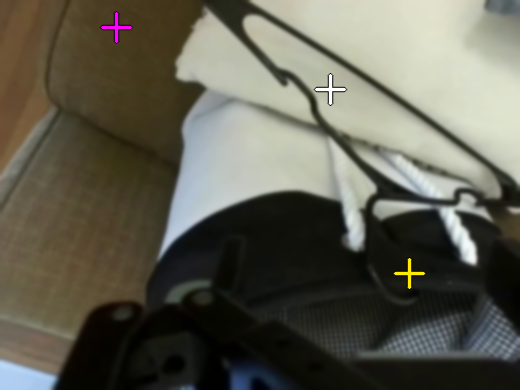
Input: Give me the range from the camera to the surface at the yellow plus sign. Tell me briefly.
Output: Depth: 32.5 centimeters.
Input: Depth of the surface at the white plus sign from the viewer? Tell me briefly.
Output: The depth is 47.1 centimeters.
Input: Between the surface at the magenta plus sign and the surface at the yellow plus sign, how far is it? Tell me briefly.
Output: Just about 53.6 centimeters.
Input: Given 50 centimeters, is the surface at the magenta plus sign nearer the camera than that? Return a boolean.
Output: False
